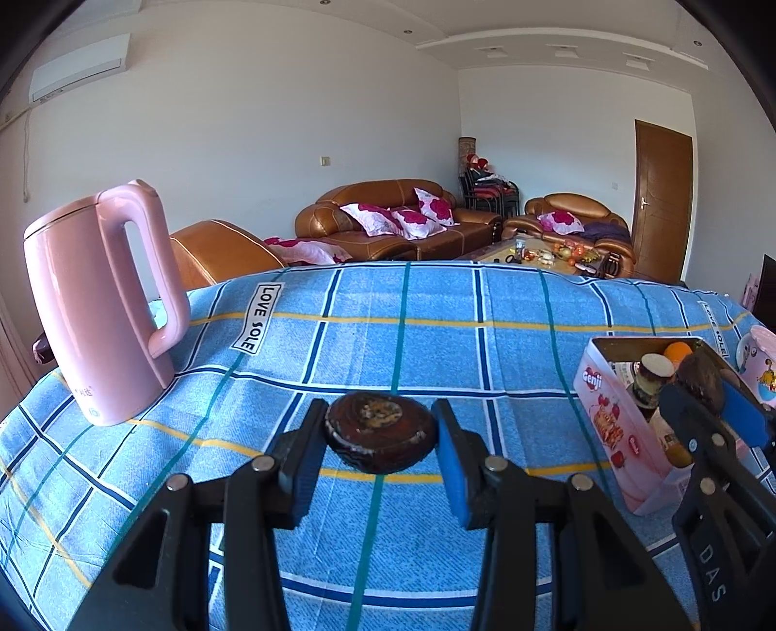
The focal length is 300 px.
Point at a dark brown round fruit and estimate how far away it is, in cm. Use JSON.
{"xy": [381, 431], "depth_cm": 9.8}
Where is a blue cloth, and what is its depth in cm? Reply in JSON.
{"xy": [402, 340], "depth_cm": 28.1}
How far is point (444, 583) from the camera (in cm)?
10.7
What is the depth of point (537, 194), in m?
3.331
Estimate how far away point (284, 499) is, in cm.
6.7
